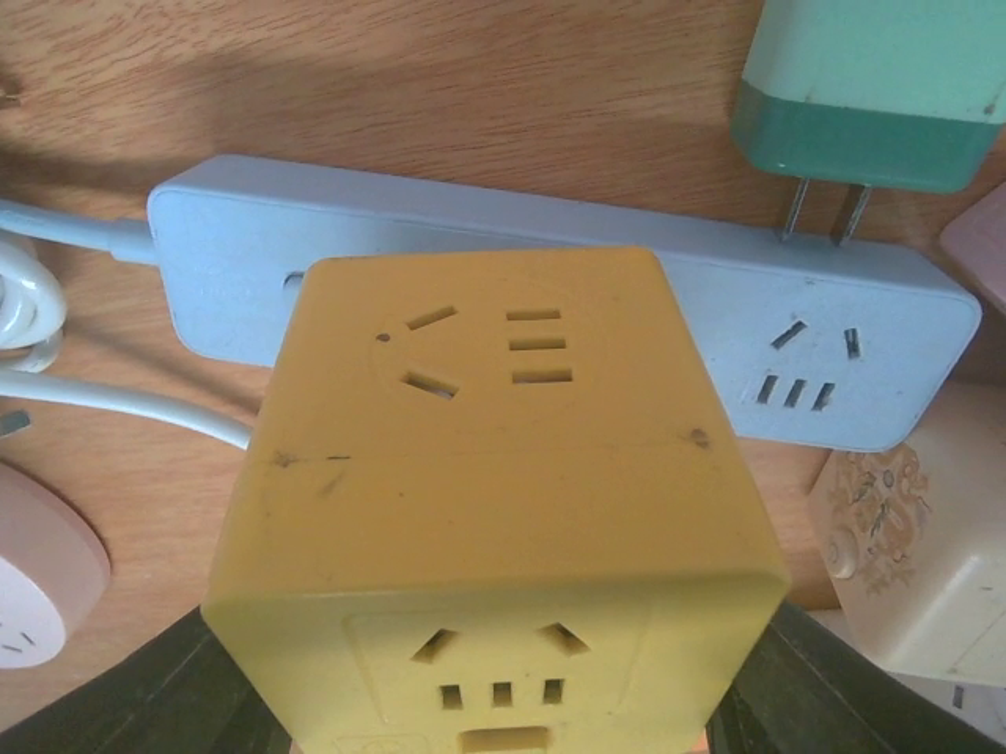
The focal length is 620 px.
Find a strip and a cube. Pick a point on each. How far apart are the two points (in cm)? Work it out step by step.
Strip: pixel (849, 340), depth ≈ 12.9 cm
Cube: pixel (505, 503), depth ≈ 6.3 cm
Difference across the image ≈ 7.6 cm
Depth difference = 12.9 - 6.3 = 6.6 cm
Straight-line distance = sqrt(difference across the image^2 + depth difference^2) = sqrt(7.6^2 + 6.6^2) = 10.1 cm
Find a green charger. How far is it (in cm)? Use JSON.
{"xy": [863, 96], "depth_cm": 10.3}
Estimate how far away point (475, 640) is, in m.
0.064
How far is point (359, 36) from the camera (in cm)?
13.0
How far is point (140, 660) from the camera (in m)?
0.062
